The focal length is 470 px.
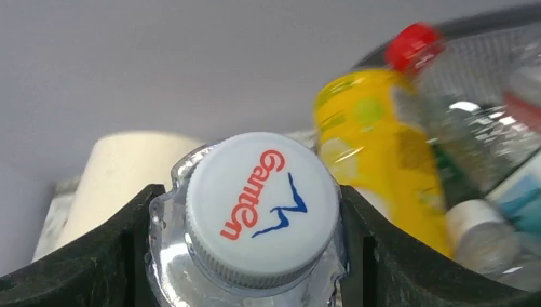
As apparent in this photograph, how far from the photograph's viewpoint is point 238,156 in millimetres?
113

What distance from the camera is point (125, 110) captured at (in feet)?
2.37

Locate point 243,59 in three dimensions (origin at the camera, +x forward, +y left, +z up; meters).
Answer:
(0.578, 0.033, 0.116)

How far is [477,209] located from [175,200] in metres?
0.18

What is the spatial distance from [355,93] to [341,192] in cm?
13.8

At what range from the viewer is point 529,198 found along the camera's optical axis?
0.757 feet

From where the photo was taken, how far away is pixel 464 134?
26.6 cm

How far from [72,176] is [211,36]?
603 mm

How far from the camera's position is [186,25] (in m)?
0.53

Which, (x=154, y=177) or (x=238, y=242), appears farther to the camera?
(x=154, y=177)

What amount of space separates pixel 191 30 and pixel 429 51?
0.33m

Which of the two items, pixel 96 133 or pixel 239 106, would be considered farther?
pixel 96 133

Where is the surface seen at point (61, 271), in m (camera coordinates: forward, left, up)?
(0.083, 0.037, -0.021)

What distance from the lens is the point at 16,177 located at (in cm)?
98.3

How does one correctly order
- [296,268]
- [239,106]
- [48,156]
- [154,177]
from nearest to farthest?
[296,268]
[154,177]
[239,106]
[48,156]

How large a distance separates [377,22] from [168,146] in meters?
0.26

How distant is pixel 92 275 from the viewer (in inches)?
3.22

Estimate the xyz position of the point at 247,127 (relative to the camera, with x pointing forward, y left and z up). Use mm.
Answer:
(731, 35, 42)

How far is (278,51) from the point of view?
55.7 cm

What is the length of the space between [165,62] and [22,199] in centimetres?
59.2

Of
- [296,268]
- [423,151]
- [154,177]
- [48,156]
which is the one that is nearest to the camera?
[296,268]

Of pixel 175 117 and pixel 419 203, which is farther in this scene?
pixel 175 117

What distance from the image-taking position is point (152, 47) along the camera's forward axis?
572 mm
